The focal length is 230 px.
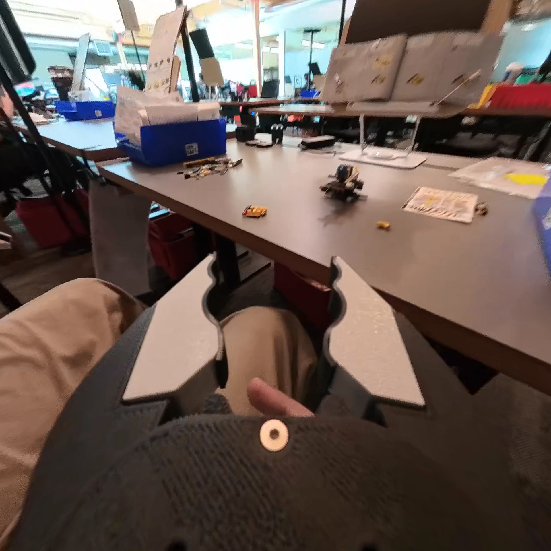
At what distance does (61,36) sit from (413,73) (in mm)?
6621

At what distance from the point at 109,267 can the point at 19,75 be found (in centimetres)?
57.9

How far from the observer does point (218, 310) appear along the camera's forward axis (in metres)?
1.17

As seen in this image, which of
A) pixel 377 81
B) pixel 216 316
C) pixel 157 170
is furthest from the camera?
pixel 216 316

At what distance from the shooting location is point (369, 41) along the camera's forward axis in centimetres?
57.1

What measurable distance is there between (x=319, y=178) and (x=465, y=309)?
44.6 cm

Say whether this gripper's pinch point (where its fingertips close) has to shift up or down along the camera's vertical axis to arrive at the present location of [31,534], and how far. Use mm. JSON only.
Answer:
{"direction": "down", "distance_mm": 60}

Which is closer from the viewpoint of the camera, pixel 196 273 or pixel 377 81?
pixel 196 273

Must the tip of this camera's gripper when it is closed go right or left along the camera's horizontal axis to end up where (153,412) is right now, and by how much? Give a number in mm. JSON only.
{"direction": "left", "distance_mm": 30}

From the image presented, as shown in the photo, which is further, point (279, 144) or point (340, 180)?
point (279, 144)

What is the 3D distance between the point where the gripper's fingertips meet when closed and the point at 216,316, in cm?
106.2

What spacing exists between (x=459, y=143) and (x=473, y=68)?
2153mm

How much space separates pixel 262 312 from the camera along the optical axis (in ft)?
1.17

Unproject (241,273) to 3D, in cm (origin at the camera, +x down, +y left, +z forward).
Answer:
(-1.1, 20.0, 136.9)

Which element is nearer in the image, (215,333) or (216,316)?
(215,333)

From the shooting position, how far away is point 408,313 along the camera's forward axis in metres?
0.24

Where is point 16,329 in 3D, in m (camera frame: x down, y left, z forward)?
(0.072, 0.343, 0.306)

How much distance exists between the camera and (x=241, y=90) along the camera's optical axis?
2745mm

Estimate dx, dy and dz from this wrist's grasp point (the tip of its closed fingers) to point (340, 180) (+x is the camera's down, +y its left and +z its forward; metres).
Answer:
(-0.165, -0.122, 0.283)

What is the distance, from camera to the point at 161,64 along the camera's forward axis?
1242mm

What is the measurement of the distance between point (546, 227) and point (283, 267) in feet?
2.75

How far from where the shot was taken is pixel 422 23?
0.52 meters

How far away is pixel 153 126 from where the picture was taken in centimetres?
61.8

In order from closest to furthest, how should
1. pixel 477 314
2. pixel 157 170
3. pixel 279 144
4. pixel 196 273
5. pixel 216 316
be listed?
pixel 196 273, pixel 477 314, pixel 157 170, pixel 279 144, pixel 216 316

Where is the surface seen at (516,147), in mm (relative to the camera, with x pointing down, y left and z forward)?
(-1692, -3179, 3046)

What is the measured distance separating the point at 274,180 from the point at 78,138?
0.91 meters

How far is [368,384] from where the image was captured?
0.210 ft
